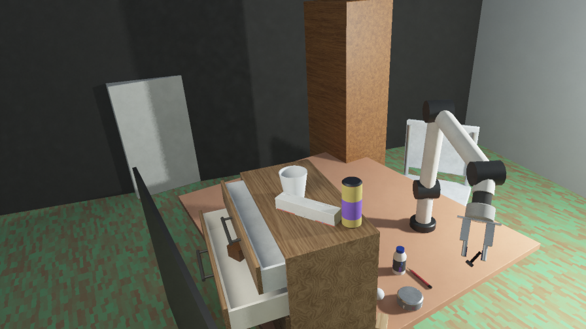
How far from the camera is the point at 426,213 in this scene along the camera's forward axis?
1615 mm

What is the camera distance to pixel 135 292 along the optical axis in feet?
7.729

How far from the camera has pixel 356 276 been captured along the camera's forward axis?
1.023 meters

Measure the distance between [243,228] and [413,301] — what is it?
628mm

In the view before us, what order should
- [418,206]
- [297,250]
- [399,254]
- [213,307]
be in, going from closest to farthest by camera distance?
[297,250] < [399,254] < [418,206] < [213,307]

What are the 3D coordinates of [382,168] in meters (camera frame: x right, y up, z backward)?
(0.525, -0.025, -2.214)

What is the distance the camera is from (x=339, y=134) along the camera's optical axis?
2291 millimetres

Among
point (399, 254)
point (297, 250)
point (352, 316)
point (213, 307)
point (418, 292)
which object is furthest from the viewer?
point (213, 307)

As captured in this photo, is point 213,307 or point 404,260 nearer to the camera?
point 404,260

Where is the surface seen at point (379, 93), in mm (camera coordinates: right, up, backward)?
(509, 420, -2244)

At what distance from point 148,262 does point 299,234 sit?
196.0 cm

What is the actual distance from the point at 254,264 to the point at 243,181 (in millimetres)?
479

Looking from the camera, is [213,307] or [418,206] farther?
[213,307]

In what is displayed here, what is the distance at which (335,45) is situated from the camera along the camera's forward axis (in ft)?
6.850

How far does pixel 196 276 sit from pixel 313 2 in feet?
6.023

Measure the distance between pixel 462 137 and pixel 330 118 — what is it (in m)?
1.099

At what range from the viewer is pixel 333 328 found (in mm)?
1073

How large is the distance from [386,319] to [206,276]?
1.895ft

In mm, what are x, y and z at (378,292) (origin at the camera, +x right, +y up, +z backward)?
(290, -437, -1291)

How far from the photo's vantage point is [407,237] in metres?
1.612

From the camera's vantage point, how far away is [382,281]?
138.8 centimetres

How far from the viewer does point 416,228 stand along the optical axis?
5.378 ft
